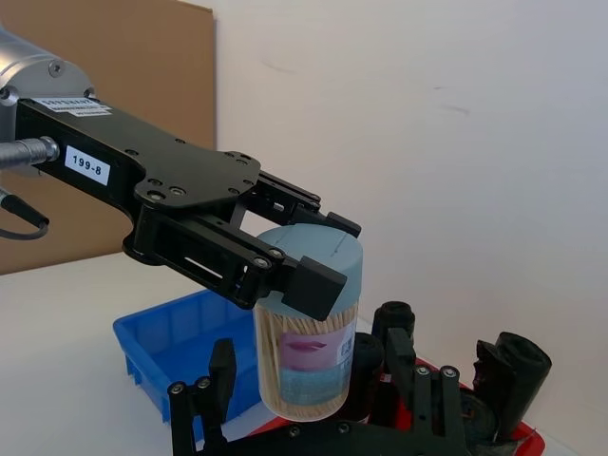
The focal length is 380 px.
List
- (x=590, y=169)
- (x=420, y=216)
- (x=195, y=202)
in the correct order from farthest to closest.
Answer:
(x=420, y=216) → (x=590, y=169) → (x=195, y=202)

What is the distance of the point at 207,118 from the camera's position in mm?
872

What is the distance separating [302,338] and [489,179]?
381mm

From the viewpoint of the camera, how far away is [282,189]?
19.7cm

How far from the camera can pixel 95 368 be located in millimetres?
491

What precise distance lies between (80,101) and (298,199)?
0.378ft

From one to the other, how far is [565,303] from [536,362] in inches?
5.49

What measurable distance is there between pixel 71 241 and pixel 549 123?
823 millimetres

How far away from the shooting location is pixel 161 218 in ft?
0.420

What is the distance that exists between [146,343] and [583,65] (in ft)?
1.951

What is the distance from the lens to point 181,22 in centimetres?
76.4

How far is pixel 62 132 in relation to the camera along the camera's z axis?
0.151 m

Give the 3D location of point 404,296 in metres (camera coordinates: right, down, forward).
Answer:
(0.156, 0.105, 0.572)

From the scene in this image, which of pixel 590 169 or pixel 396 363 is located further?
pixel 590 169

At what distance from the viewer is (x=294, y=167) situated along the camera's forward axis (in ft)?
2.324

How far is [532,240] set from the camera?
42.0 centimetres

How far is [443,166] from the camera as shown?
48.4 centimetres

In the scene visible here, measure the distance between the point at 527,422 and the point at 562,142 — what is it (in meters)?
0.341

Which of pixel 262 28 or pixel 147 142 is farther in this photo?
pixel 262 28

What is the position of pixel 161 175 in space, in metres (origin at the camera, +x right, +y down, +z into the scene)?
(-0.054, -0.021, 0.145)

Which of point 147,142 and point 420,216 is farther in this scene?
point 420,216

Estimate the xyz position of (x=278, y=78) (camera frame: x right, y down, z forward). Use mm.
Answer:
(-44, -279, 693)

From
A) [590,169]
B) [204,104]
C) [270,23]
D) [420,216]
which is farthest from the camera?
[204,104]
